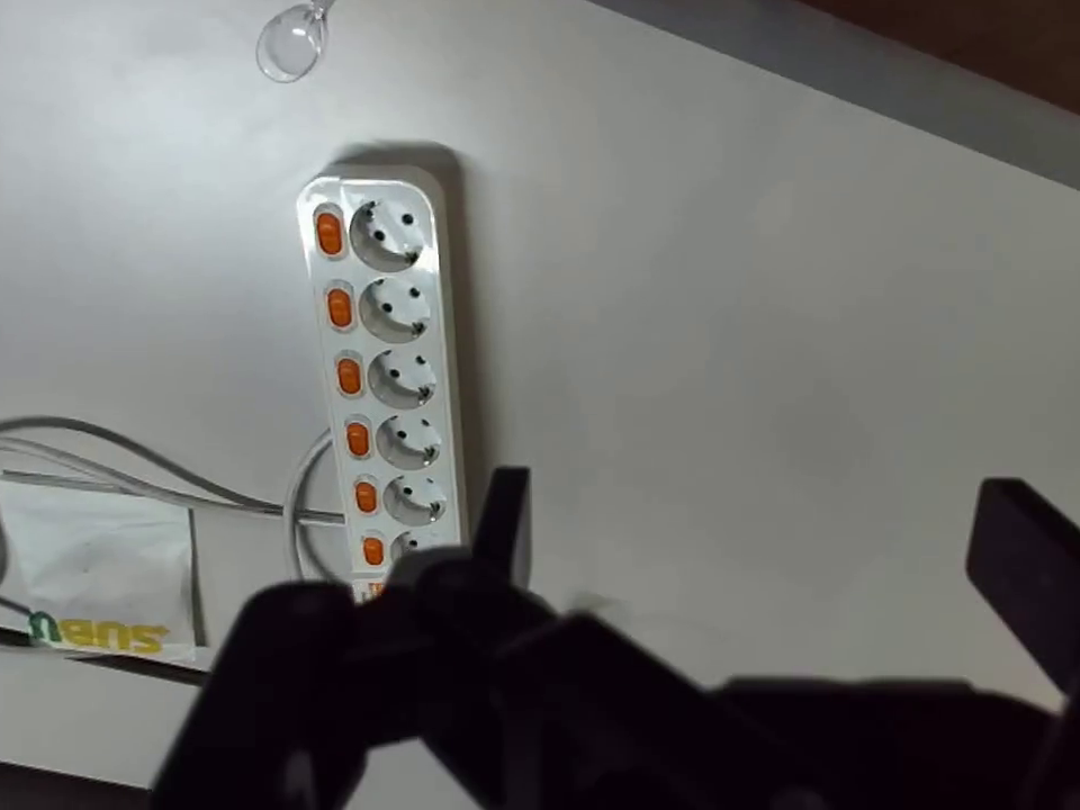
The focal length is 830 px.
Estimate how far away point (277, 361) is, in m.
0.519
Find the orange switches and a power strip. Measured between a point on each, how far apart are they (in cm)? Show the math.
Orange switches: at (349, 377), depth ≈ 47.8 cm
Power strip: at (378, 410), depth ≈ 48.9 cm
Difference across the image ≈ 2.3 cm
Depth difference = 48.9 - 47.8 = 1.1 cm
Distance = √(difference across the image² + depth difference²) = √(2.3² + 1.1²) = 2.5 cm
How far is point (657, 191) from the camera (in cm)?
46.5
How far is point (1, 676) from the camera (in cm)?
65.9
